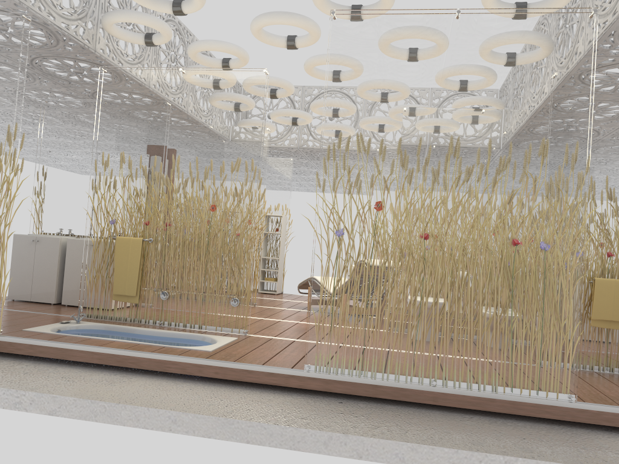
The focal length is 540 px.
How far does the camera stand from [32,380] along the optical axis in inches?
144

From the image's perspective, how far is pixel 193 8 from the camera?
4.93 metres

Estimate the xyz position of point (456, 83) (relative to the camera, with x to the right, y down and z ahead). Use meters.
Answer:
(1.01, -1.02, 3.69)

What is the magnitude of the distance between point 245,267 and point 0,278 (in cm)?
206

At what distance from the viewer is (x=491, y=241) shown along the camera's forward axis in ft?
11.8

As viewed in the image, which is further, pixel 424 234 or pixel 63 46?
pixel 63 46

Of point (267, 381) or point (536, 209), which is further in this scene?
point (267, 381)

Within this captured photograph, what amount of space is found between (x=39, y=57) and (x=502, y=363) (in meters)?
5.70

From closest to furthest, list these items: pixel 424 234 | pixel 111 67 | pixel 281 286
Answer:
pixel 424 234 → pixel 111 67 → pixel 281 286

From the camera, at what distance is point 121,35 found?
5776 mm

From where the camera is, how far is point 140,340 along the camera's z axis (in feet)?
15.6

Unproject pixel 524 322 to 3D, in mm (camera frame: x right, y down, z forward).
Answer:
(1419, 601, 3540)

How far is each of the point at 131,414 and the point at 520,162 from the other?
298cm

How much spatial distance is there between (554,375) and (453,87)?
204 centimetres

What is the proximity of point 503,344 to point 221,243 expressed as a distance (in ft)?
9.21

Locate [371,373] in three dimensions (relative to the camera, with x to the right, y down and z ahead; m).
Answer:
(0.43, 0.97, 3.70)

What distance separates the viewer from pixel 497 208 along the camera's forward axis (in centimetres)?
360

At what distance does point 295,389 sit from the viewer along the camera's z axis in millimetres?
3929

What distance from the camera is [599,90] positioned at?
15.4 ft

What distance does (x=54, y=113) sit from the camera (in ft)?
23.1

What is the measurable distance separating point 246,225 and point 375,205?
1.82 metres

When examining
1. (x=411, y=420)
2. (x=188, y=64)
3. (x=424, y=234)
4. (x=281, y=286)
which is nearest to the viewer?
(x=411, y=420)

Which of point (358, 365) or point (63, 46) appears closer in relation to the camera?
point (358, 365)
